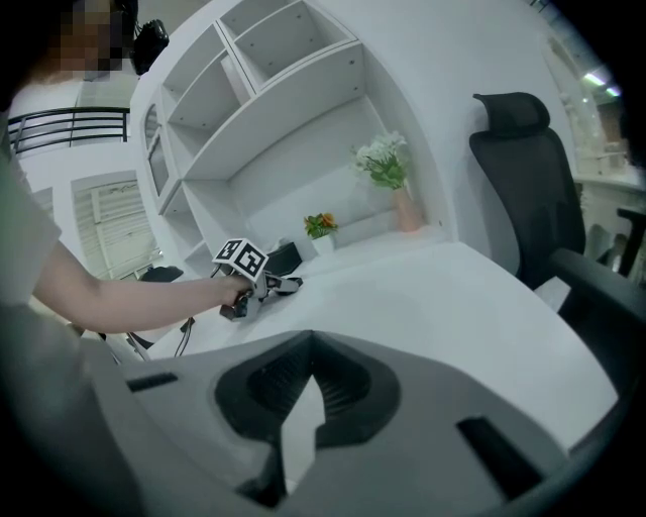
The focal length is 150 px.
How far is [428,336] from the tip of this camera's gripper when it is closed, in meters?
0.136

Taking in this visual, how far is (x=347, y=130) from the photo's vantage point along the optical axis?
0.440 m

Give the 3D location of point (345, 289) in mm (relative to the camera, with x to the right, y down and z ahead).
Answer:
(63, 64, 303)

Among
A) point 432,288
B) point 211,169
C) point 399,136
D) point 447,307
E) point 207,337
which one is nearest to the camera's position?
point 447,307

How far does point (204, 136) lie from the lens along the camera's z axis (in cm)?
52.7

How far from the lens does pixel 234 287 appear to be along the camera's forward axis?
10.95 inches

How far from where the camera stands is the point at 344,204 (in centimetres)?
54.1

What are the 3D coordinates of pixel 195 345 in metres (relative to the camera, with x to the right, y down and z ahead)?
(-0.307, 0.227, 0.301)

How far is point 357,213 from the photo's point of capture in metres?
0.540

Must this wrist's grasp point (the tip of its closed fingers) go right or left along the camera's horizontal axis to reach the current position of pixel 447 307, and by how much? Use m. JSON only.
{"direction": "right", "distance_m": 0.172}

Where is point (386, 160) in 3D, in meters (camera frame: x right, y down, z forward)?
(0.178, -0.244, 0.322)

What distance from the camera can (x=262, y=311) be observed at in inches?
14.08

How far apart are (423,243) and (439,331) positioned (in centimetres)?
26.1

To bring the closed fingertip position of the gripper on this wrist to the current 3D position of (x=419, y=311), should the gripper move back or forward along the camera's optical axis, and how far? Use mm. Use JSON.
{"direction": "forward", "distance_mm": 62}

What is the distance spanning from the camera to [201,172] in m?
0.458

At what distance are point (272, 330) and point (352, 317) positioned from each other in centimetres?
15.3

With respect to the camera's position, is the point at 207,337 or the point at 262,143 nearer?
the point at 207,337

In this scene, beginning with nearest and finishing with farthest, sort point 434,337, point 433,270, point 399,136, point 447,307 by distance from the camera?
point 434,337
point 447,307
point 433,270
point 399,136

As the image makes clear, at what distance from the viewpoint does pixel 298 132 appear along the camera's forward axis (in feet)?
1.588

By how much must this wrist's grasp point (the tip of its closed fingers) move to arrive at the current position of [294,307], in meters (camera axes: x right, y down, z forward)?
(-0.037, 0.054, 0.212)

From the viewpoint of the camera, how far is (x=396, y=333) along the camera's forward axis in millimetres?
156

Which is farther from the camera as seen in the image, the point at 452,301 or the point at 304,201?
the point at 304,201

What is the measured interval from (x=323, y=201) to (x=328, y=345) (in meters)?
0.546

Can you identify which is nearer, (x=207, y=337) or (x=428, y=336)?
(x=428, y=336)

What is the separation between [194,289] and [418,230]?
21.87 inches

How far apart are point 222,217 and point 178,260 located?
36.76 inches

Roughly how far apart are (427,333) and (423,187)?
36.7 cm
